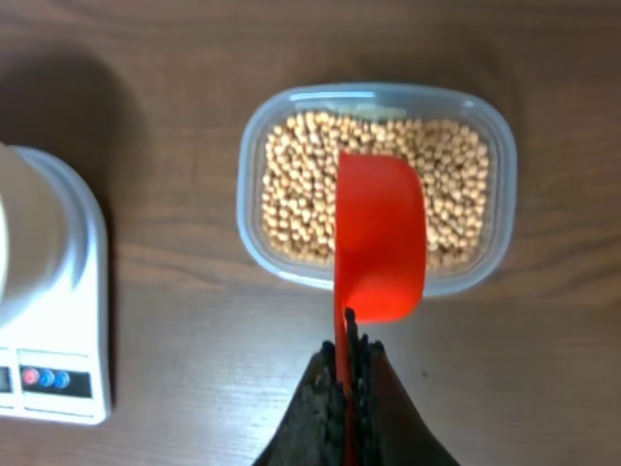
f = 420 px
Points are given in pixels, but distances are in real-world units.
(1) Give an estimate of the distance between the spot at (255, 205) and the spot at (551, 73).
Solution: I get 8.9 in.
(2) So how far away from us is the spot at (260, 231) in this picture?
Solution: 10.3 in, roughly.
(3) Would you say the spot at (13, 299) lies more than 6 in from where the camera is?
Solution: yes
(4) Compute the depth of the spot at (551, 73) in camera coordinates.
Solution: Maybe 11.2 in.
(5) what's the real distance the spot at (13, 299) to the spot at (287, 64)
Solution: It comes to 9.6 in.
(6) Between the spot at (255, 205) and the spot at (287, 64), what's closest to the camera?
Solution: The spot at (255, 205), I think.
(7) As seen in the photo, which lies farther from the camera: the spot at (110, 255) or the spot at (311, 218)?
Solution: The spot at (110, 255) is farther.
